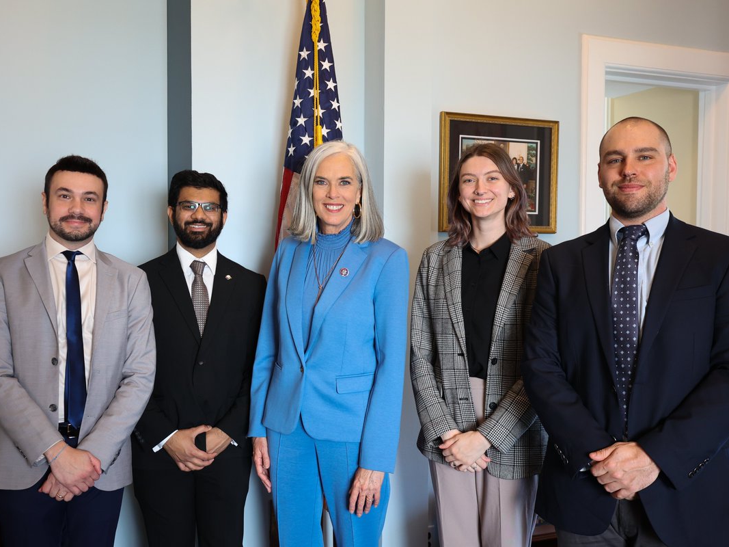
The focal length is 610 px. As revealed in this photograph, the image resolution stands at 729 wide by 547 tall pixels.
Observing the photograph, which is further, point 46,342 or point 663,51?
point 663,51

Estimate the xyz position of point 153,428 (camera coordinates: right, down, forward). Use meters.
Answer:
(-0.80, 0.59, 2.31)

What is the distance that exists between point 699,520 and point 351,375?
3.59ft

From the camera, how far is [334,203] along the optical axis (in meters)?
2.17

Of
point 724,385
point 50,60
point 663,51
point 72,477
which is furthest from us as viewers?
point 663,51

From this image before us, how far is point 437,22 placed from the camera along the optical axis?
3.37 m

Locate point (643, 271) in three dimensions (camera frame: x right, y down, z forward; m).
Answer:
(0.84, -0.01, 1.87)

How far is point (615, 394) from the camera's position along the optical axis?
1.81 metres

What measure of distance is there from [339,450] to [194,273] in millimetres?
952

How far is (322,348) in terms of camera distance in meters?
2.10

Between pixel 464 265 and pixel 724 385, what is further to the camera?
pixel 464 265

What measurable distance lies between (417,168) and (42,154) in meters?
1.88

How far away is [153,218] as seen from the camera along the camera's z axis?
324 cm

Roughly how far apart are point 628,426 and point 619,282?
1.39 feet

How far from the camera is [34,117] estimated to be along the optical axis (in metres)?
3.03

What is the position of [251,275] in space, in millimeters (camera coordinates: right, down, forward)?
(-481, 7, 2586)

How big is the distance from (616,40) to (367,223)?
2463mm

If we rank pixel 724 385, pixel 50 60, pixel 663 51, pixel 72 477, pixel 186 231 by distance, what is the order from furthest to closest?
pixel 663 51 → pixel 50 60 → pixel 186 231 → pixel 72 477 → pixel 724 385

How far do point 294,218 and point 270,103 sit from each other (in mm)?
1206

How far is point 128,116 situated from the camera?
3.21 meters

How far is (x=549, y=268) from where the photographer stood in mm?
2022

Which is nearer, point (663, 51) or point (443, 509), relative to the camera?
point (443, 509)

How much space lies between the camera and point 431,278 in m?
2.37
